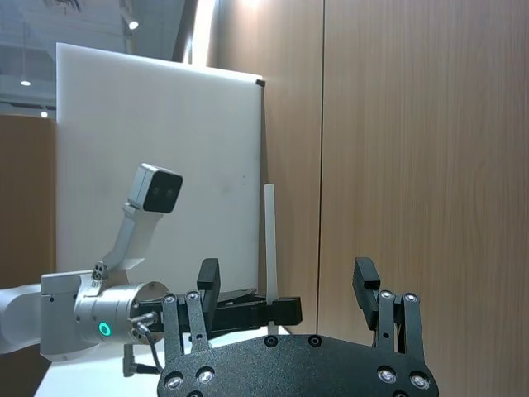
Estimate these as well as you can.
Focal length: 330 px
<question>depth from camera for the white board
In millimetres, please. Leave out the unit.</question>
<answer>811</answer>
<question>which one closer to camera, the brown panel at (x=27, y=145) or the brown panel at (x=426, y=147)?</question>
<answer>brown panel at (x=426, y=147)</answer>
